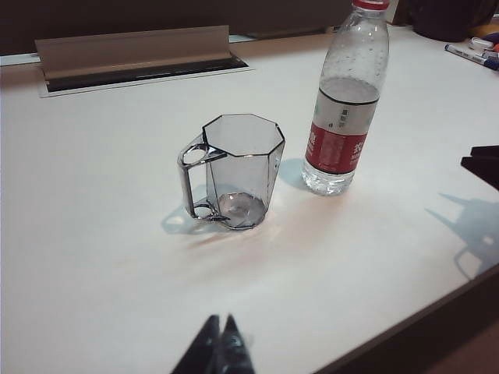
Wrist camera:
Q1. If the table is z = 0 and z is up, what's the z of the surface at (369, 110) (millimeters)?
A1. About 115 mm

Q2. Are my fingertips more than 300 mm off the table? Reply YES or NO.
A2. NO

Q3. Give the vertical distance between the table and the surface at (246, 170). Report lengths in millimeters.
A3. About 87 mm

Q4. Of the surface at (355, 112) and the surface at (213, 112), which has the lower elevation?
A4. The surface at (213, 112)

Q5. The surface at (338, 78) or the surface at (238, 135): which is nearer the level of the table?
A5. The surface at (238, 135)

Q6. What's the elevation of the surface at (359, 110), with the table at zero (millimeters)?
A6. About 116 mm

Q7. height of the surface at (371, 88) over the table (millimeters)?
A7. About 140 mm

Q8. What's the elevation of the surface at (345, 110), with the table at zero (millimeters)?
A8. About 117 mm

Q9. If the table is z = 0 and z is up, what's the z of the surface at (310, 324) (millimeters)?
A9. About 0 mm

